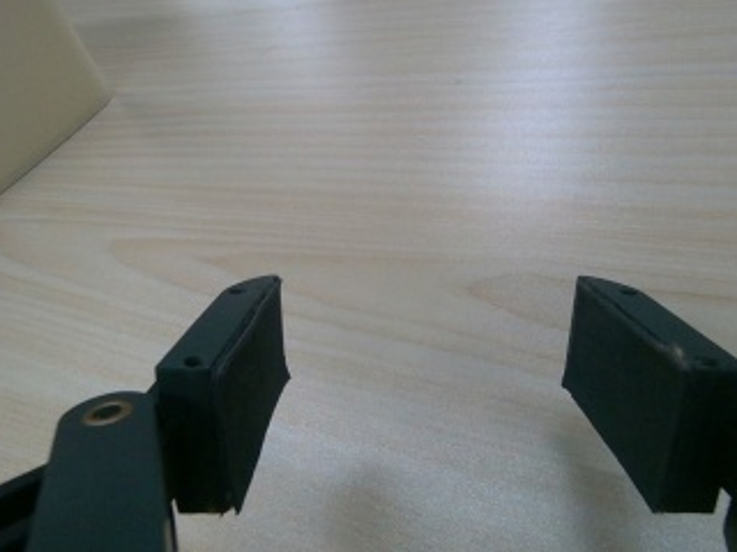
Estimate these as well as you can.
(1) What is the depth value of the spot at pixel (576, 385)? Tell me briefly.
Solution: It's 100 mm away.
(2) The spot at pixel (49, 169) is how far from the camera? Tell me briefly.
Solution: It's roughly 263 mm from the lens.
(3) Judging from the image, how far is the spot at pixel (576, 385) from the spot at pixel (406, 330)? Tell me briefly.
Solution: Roughly 55 mm in a straight line.
